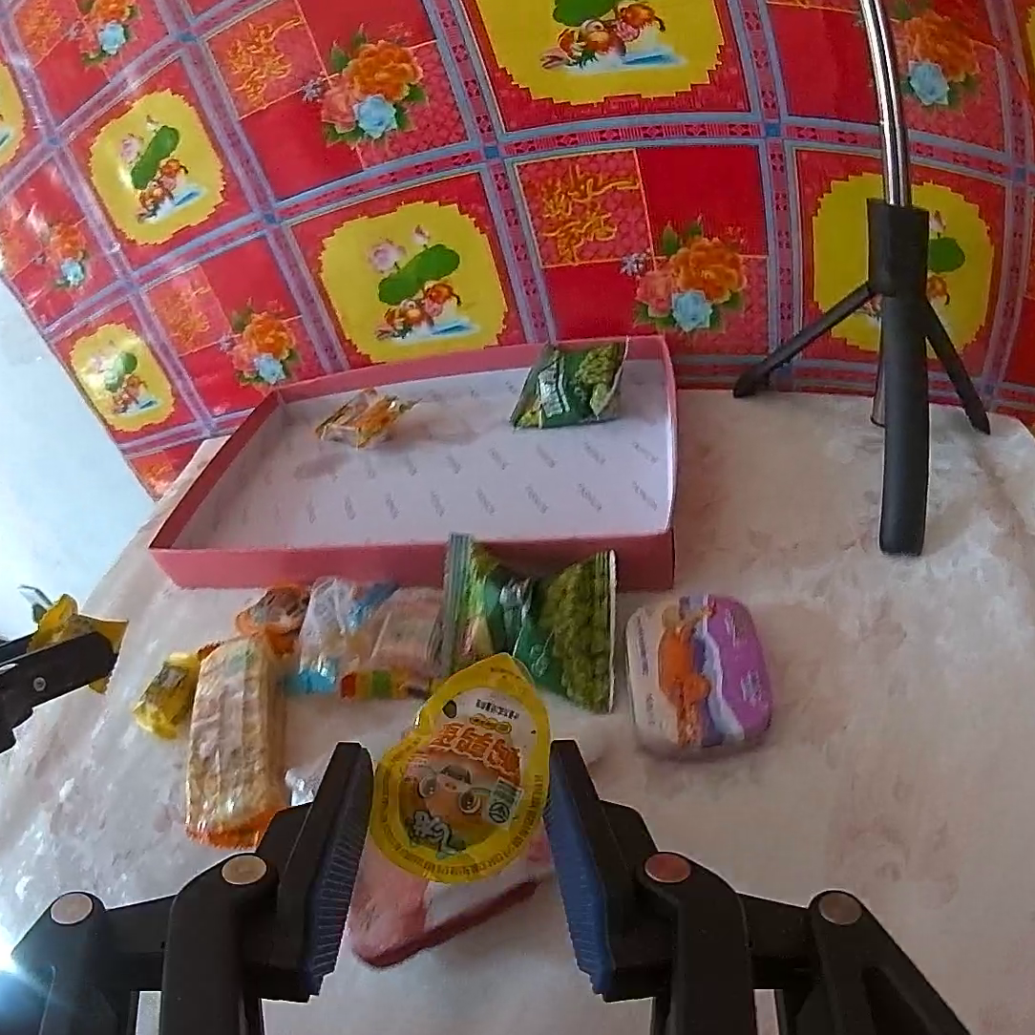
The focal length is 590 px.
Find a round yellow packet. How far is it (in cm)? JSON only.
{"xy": [460, 791], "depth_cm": 11.2}
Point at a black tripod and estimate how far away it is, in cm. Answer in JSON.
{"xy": [896, 230], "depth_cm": 15.9}
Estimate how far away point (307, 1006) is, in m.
0.156
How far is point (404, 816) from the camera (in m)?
0.112
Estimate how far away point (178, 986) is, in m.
0.050
